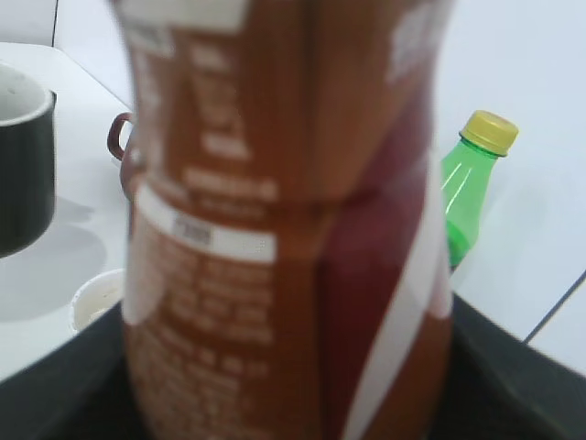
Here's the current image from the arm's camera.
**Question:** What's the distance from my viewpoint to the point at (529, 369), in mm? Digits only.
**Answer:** 71

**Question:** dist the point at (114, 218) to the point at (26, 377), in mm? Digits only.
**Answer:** 368

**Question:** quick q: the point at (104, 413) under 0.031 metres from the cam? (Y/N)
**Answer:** N

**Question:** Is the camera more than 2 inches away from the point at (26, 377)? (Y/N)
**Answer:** Y

